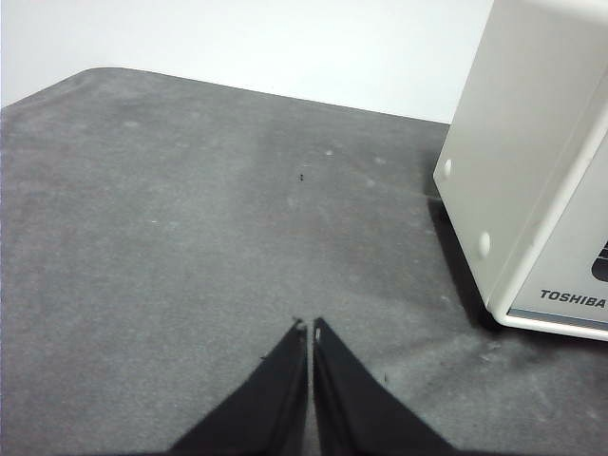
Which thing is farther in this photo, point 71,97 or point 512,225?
point 71,97

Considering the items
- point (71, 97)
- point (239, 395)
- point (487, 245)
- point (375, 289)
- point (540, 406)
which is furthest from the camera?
point (71, 97)

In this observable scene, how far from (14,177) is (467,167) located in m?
0.390

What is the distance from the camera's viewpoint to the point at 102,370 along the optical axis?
235 mm

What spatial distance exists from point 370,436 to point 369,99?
67.6cm

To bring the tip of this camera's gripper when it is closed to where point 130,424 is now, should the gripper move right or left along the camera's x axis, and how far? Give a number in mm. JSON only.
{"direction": "left", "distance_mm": 89}

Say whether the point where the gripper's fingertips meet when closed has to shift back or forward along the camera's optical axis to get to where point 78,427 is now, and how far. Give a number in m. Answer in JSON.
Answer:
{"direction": "forward", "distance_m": 0.084}

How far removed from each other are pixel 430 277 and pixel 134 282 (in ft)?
0.733

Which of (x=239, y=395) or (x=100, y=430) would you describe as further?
(x=100, y=430)

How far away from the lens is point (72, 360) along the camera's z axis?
0.237 m

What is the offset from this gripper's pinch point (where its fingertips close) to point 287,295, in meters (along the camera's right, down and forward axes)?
(-0.018, 0.018, 0.182)

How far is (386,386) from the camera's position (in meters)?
0.253

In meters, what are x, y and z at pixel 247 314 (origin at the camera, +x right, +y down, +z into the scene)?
(-0.042, 0.057, 0.284)

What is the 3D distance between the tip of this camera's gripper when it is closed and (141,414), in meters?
0.143

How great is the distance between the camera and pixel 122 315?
269 millimetres

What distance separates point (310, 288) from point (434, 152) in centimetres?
34.9

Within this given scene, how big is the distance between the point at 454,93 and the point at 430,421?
56.9 centimetres

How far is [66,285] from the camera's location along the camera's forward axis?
0.929 ft

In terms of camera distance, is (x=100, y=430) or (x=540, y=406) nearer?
(x=100, y=430)

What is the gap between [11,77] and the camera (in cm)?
69.8

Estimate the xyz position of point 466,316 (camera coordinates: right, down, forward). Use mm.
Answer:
(113, 64, 315)

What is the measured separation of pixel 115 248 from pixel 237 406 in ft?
0.911

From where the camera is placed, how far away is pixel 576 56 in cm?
22.1

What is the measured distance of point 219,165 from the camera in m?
0.460

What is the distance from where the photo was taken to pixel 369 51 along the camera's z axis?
2.146 ft

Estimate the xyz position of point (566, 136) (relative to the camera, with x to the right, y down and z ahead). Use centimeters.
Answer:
(12.9, -4.7, 22.0)

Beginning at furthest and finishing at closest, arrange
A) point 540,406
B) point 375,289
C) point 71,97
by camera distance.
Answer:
1. point 71,97
2. point 375,289
3. point 540,406
